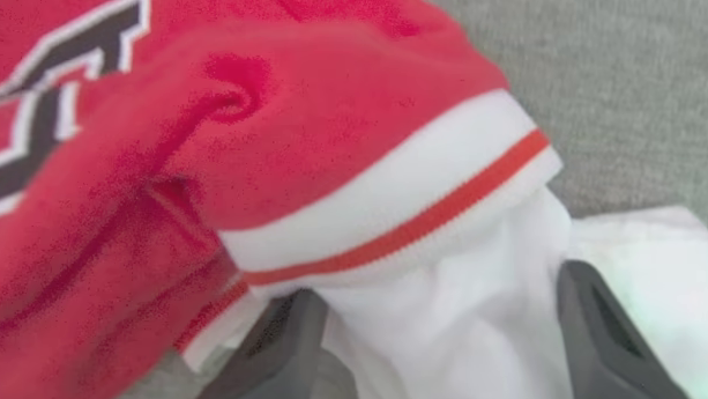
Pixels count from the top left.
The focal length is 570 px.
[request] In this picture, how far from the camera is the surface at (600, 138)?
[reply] ~127 millimeters
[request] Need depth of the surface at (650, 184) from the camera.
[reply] ~123 millimeters
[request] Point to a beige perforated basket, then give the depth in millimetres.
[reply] I can't find the beige perforated basket in this picture.
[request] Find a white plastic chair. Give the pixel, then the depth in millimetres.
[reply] There isn't a white plastic chair in this view.
